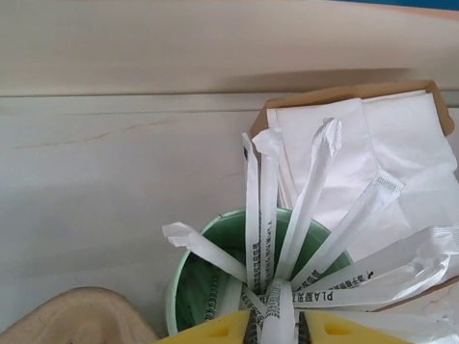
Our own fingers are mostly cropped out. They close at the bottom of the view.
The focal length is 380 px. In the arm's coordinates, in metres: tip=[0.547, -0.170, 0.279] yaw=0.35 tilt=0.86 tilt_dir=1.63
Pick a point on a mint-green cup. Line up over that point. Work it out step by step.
Mint-green cup: at (186, 297)
Going straight down, the gripper lands at: (185, 332)
Gap right in the image ≈ -0.012 m
Gap up in the image ≈ 0.018 m
Image right, in the arm's axes = (cos(yaw), sin(yaw)) = (cos(0.35), sin(0.35)) = (0.939, 0.343)
Image up, in the arm's axes = (-sin(yaw), cos(yaw)) = (-0.343, 0.939)
Move = gap right · image right + gap up · image up = -0.012 · (0.939, 0.343) + 0.018 · (-0.343, 0.939) = (-0.017, 0.013) m
New position = tip + move = (0.547, -0.170) + (-0.017, 0.013) = (0.530, -0.157) m
Length of the move = √((-0.017)² + 0.013²) = 0.021 m
Lined up before moving (within 0.02 m)? 0.021 ≥ 0.02, so no
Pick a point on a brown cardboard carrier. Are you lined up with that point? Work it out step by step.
Brown cardboard carrier: at (325, 96)
Going straight down, the gripper lands at: (185, 332)
Gap right in the image ≈ 0.118 m
Gap up in the image ≈ 0.221 m
Image right, in the arm's axes = (cos(yaw), sin(yaw)) = (cos(0.35), sin(0.35)) = (0.939, 0.343)
Image up, in the arm's axes = (-sin(yaw), cos(yaw)) = (-0.343, 0.939)
Move = gap right · image right + gap up · image up = 0.118 · (0.939, 0.343) + 0.221 · (-0.343, 0.939) = (0.035, 0.248) m
New position = tip + move = (0.547, -0.170) + (0.035, 0.248) = (0.582, 0.078) m
Length of the move = √(0.035² + 0.248²) = 0.250 m
Lined up (within 0.02 m)? 0.250 ≥ 0.02, so no
